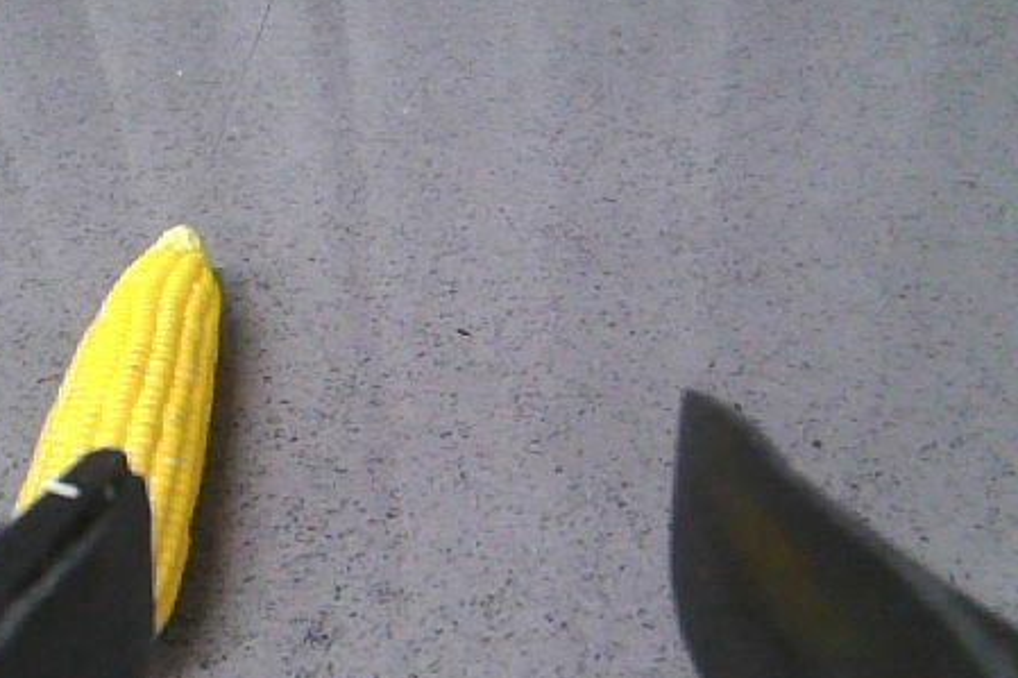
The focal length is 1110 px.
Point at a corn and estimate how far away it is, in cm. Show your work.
Pixel: (134, 393)
Endpoints: (57, 398), (204, 435)
Span in pixels = sqrt((204 - 57)^2 + (435 - 398)^2) = 152 px
Real span: about 4.6 cm
Distance = focal length * real span / span in pixels = 1110 * 4.6 / 152 = 33.6 cm
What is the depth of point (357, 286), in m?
0.447
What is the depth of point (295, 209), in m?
0.497
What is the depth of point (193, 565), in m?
0.340
